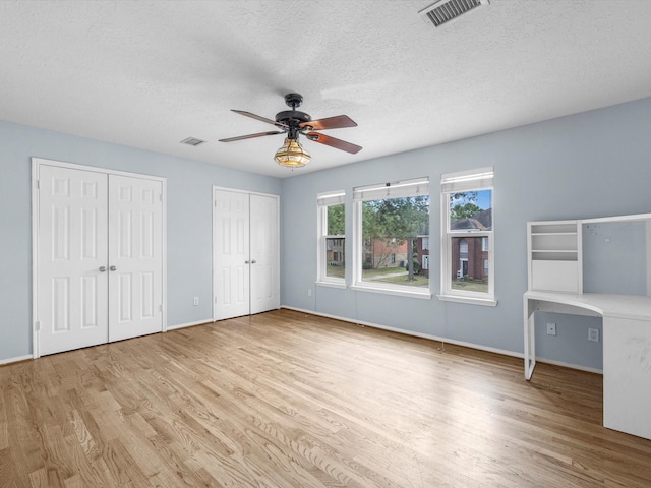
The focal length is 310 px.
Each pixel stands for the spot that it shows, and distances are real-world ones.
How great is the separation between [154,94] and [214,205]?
255 centimetres

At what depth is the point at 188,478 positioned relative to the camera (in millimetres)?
1723

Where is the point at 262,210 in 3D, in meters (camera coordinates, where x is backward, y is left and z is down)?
(-5.95, 1.20, -0.63)

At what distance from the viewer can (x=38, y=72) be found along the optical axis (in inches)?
95.7

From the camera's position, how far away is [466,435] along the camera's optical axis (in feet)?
6.93

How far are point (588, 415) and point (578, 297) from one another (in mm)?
970

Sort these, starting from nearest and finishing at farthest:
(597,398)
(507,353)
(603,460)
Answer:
(603,460), (597,398), (507,353)

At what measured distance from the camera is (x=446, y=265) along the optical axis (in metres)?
4.15

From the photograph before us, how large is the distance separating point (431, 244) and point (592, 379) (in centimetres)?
212

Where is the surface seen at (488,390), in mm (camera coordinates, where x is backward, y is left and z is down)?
(-2738, -1438, 1294)

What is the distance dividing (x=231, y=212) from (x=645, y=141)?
5.30 metres

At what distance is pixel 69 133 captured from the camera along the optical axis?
3.81m

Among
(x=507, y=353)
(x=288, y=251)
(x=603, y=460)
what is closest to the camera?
(x=603, y=460)

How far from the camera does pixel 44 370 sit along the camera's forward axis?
322 centimetres

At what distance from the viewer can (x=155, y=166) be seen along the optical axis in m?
4.56

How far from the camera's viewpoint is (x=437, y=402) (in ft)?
8.41

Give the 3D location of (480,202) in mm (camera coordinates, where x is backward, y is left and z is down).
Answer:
(-3916, -1954, -519)

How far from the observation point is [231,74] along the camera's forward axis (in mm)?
2453

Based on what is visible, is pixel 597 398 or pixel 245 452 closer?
pixel 245 452

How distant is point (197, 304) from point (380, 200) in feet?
11.1

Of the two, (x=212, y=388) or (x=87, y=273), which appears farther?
(x=87, y=273)

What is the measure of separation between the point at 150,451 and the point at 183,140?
11.4 feet

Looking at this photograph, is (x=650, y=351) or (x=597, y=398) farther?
(x=597, y=398)
